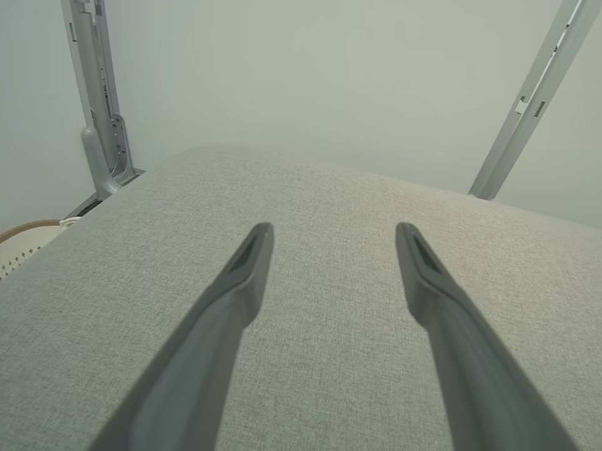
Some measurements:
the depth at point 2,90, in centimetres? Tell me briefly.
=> Close to 51.0 centimeters.
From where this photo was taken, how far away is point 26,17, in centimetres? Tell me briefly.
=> The depth is 51.5 centimeters.
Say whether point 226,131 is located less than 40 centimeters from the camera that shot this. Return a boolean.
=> False
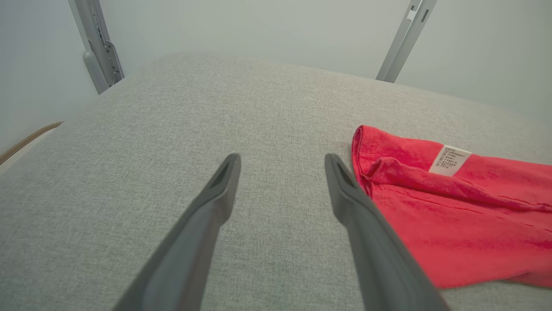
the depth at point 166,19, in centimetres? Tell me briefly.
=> Close to 67.3 centimeters.
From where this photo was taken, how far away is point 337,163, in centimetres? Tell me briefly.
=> The depth is 9.6 centimeters.
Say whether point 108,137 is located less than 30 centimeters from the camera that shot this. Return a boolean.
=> True
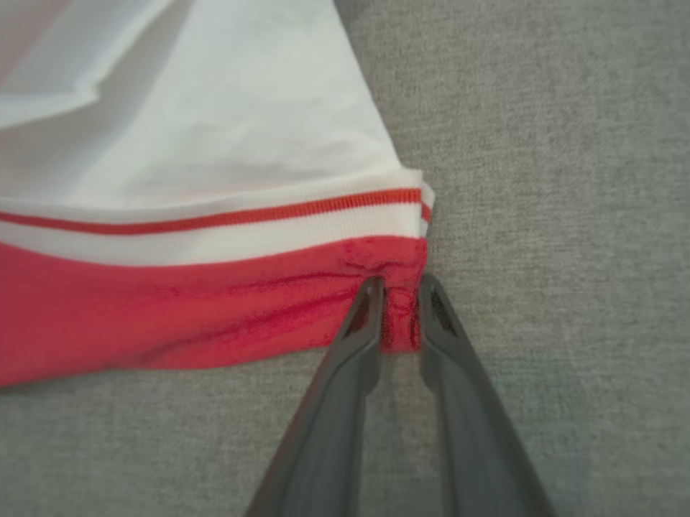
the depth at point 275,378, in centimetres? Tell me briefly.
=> Close to 10.0 centimeters.
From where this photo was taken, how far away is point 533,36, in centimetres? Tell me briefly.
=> The depth is 10.2 centimeters.
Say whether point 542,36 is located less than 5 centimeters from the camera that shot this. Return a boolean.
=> False
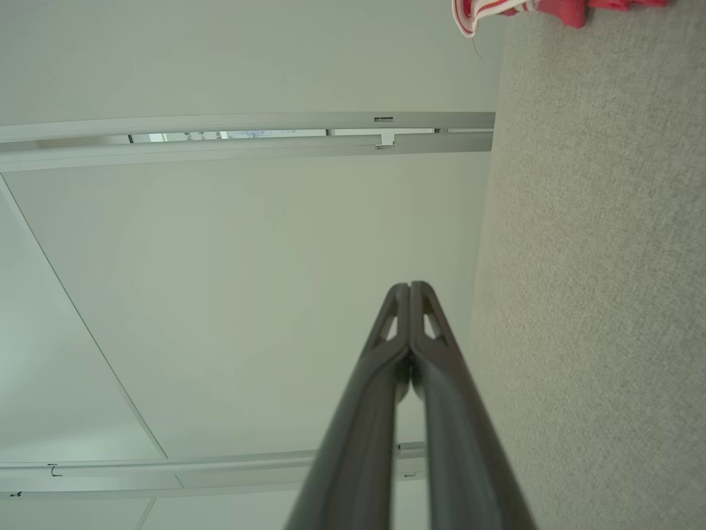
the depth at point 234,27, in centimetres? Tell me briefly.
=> Close to 62.4 centimeters.
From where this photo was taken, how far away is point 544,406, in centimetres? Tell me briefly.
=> The depth is 27.2 centimeters.
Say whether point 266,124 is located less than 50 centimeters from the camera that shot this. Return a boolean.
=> False
